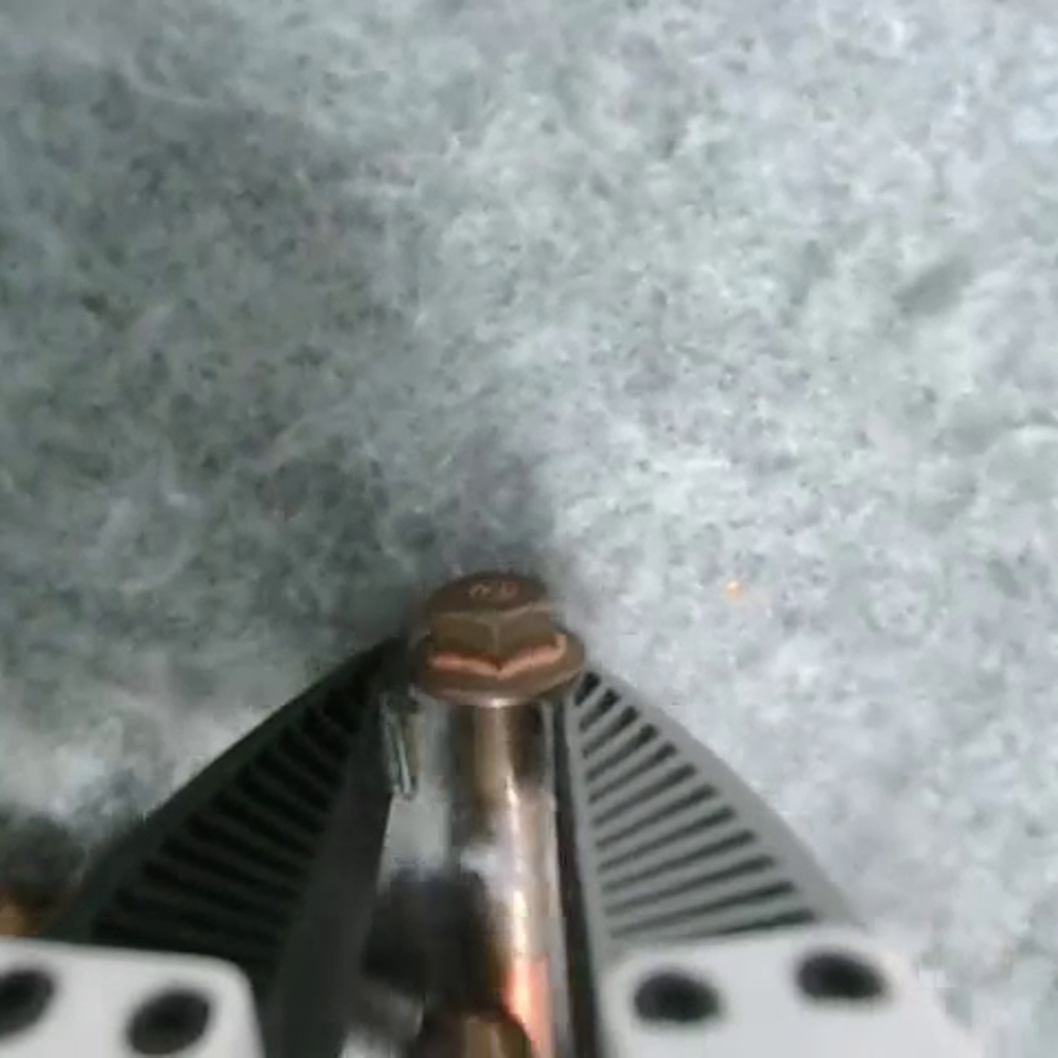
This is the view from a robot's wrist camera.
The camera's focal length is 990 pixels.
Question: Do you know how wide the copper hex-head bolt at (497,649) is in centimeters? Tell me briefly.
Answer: Approximately 1.8 centimeters.

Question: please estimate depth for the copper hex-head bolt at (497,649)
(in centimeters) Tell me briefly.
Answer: Approximately 10.7 centimeters.

